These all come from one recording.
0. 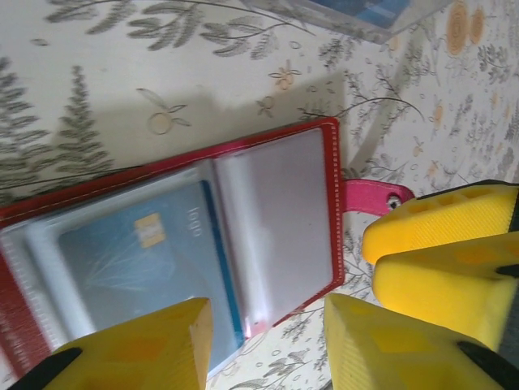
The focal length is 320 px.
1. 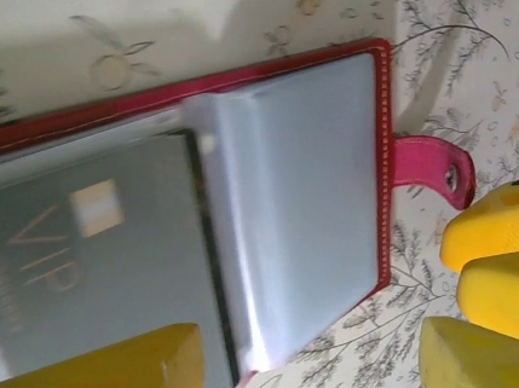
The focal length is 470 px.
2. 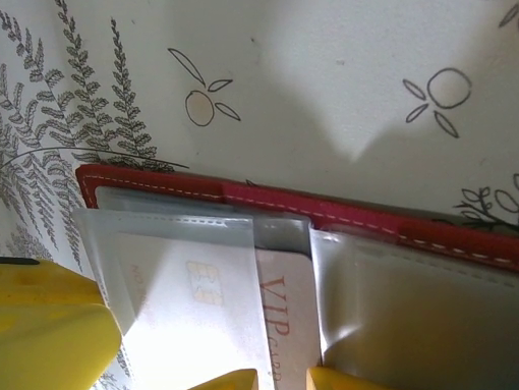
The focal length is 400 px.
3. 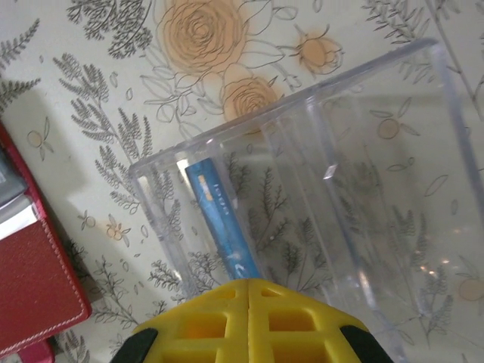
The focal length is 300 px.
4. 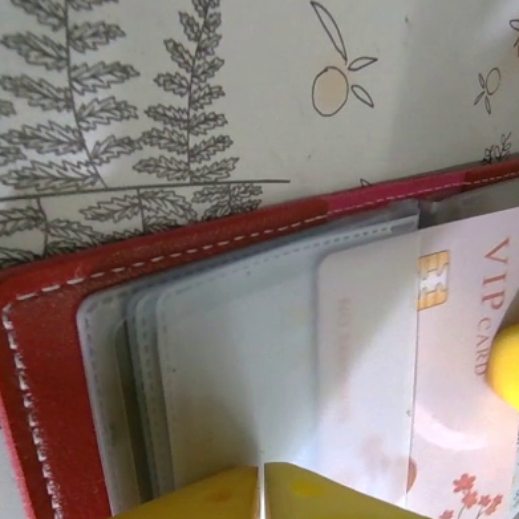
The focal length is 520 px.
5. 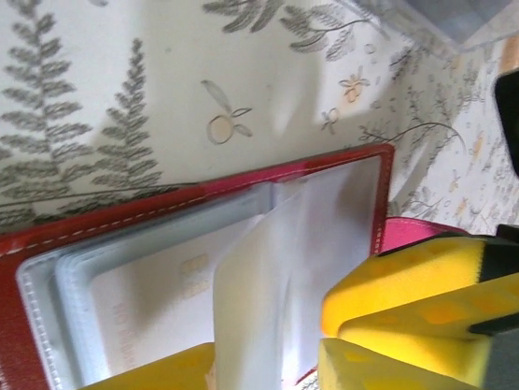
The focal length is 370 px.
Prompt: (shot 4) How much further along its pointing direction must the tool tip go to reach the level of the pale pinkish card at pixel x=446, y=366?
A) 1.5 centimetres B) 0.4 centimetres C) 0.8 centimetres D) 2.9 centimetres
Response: D)

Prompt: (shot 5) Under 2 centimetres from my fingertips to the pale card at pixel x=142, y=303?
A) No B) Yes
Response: A)

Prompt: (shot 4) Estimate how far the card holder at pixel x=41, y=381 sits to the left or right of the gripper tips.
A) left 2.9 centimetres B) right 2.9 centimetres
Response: A)

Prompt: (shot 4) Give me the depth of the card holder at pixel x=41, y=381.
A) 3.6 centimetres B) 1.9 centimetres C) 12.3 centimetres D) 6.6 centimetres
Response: D)

